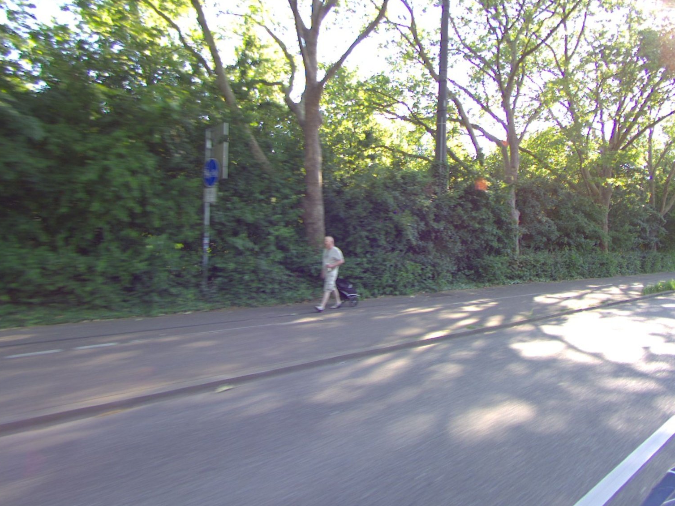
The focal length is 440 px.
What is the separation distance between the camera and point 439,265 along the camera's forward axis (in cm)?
1568

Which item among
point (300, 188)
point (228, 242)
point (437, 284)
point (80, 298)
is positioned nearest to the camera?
point (80, 298)

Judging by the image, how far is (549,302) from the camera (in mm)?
12544

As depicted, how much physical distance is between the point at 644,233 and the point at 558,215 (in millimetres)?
14002

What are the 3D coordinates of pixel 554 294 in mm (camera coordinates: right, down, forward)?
(6914, 1270, 14358)

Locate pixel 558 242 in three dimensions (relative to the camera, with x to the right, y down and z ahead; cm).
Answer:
(1151, -52, 2355)

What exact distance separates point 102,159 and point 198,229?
2347 millimetres

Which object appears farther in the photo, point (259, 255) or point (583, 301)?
point (583, 301)

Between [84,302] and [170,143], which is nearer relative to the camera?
[84,302]

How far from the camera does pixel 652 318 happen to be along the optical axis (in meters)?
10.4

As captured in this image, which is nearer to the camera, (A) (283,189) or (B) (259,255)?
(B) (259,255)

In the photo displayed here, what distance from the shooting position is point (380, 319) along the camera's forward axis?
8.90 m

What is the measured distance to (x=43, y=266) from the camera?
7.72 metres

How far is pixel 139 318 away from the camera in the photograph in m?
8.04

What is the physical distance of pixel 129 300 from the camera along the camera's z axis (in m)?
8.47

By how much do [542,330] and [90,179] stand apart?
29.4ft

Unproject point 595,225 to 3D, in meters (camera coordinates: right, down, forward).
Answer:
(14.05, -1.44, 24.61)

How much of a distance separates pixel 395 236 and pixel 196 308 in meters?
7.43

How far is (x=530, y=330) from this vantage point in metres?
8.85

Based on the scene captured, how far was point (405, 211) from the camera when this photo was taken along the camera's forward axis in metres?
13.7

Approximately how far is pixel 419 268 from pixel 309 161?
5.06 meters

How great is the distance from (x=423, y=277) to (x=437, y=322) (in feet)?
19.9

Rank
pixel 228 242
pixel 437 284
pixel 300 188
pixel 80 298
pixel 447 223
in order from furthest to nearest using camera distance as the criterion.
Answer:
1. pixel 447 223
2. pixel 437 284
3. pixel 300 188
4. pixel 228 242
5. pixel 80 298
